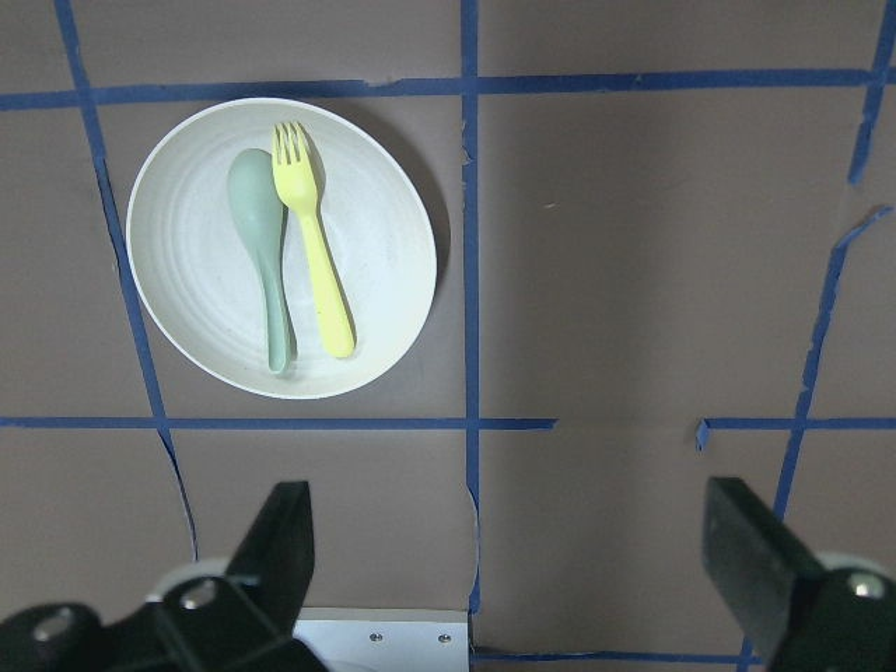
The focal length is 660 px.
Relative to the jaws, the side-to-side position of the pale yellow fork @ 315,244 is 11.2 centimeters to the left.
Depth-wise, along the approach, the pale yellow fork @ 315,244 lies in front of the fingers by 28.1 centimeters.
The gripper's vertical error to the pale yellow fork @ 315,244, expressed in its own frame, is 4.0 centimeters up.
